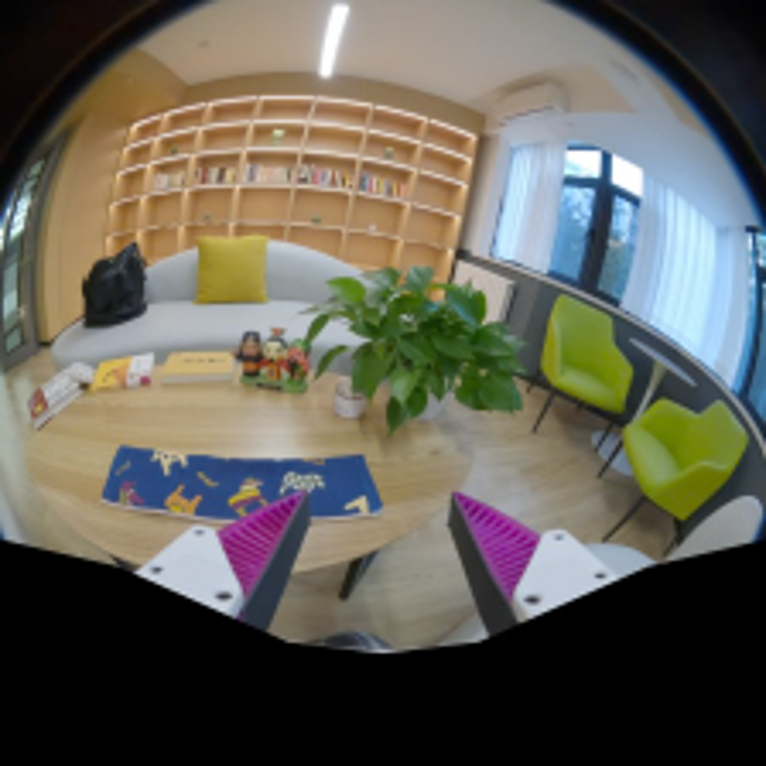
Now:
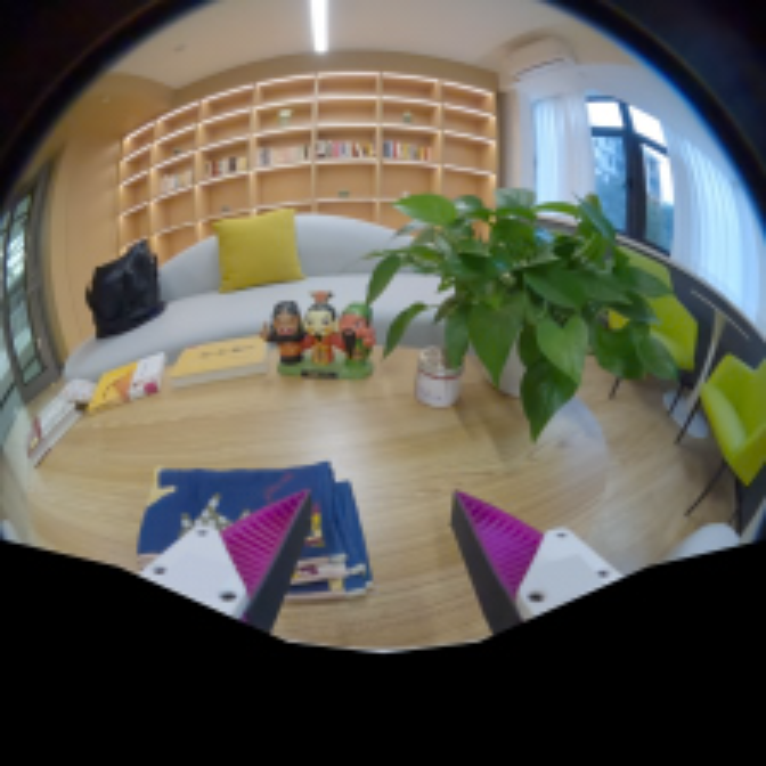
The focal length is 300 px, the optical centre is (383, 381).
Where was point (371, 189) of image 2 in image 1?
[342, 218]
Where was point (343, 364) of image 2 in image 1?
[287, 381]
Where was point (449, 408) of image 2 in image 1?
[354, 419]
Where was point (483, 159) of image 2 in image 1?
[453, 200]
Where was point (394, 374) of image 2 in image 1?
[321, 392]
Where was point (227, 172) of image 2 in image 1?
[215, 182]
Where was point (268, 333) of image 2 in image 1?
[236, 353]
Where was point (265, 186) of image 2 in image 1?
[246, 201]
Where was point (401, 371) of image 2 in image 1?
[326, 390]
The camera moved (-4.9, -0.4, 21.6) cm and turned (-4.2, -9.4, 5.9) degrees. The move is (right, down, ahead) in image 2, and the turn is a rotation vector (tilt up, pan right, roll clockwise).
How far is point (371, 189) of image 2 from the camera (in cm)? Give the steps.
Match in image 1: (342, 218)
Lens distortion: too large to triangulate
Depth by eye ≈ 241.7 cm
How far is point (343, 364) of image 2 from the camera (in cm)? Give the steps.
Match in image 1: (287, 381)
Lens distortion: small
With the camera's turn undone = (287, 381) rotated by (4.2, 9.4, -5.9) degrees = (338, 366)
Disparity in x = 338 − 343 = -5 px, too small to triangulate
Depth by eye ≈ 53.4 cm
